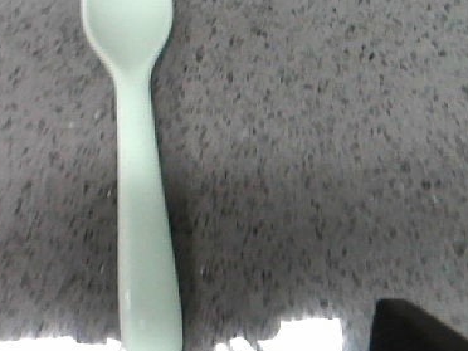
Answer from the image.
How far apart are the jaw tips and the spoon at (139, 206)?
101 mm.

